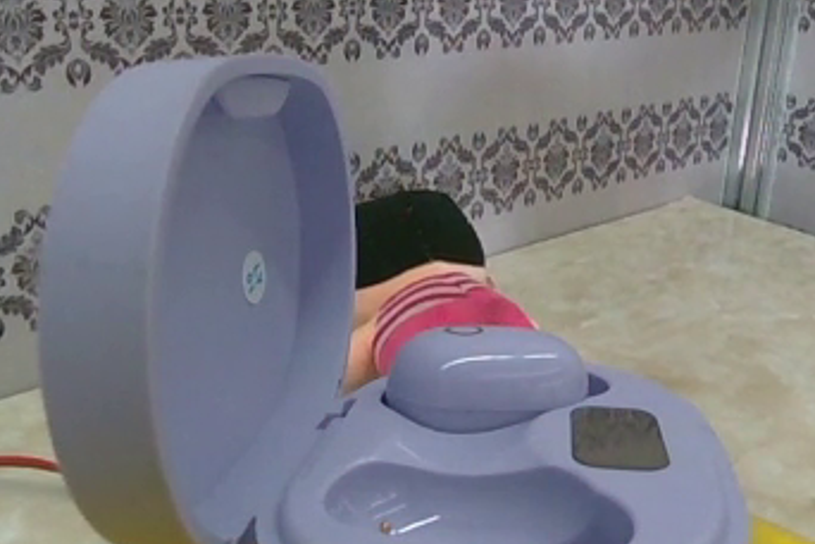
If the arm picks up the seated lavender earbud seen at <465, 380> and sets it down on the lid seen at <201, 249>, is its sideways motion in the image rightward?
=> no
If the arm was aimed at the lid but stopped at the seated lavender earbud seen at <465, 380>, on which side of its target did it miss, right or left?
=> right
